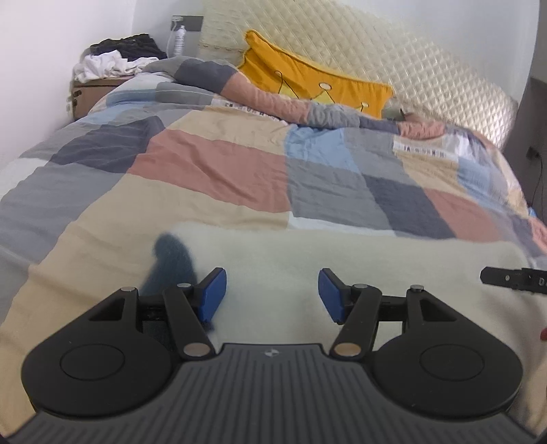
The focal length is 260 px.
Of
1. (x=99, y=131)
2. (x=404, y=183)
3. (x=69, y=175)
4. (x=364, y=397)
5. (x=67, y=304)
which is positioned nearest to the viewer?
(x=364, y=397)

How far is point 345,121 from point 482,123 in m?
1.042

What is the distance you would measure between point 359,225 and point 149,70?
778 mm

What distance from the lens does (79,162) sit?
1.056 feet

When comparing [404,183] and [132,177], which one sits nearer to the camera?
[132,177]

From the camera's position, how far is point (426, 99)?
1011mm

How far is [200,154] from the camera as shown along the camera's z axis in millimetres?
413

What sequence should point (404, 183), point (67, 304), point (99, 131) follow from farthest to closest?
point (404, 183)
point (99, 131)
point (67, 304)

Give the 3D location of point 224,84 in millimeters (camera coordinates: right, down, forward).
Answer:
(-135, -353, 617)

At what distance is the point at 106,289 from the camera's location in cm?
18.7

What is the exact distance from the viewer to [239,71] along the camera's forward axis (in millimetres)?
630

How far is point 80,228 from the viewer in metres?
0.231

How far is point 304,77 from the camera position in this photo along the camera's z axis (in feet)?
2.927

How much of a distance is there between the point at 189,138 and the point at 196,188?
0.514 ft

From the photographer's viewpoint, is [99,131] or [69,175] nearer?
[69,175]

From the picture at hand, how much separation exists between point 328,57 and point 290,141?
2.269ft

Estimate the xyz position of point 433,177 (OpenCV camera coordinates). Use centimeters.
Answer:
(44.6, -10.9, 62.0)

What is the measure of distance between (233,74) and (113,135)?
1.219ft

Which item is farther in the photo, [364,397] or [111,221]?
[111,221]

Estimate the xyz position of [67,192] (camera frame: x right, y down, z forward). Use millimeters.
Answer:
(-285, -31, 266)

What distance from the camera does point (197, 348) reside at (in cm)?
6.1

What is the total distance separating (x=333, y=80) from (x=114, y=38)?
1.167 m

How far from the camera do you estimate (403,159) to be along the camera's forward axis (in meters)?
0.657
